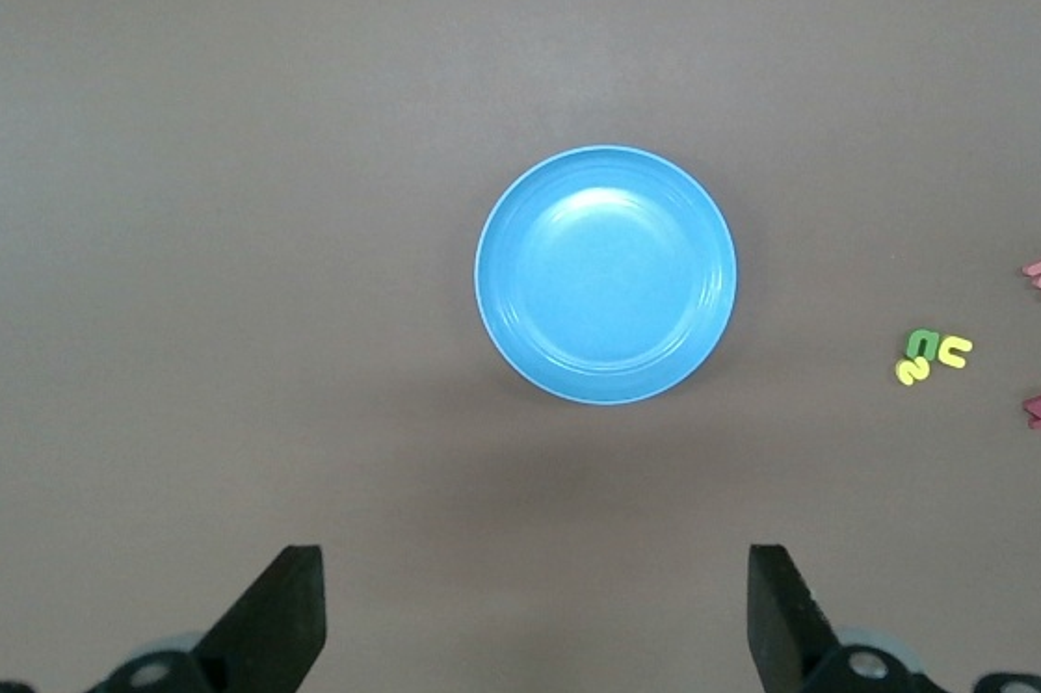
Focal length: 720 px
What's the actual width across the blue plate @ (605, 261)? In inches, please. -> 8
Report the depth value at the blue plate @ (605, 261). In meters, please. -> 0.56
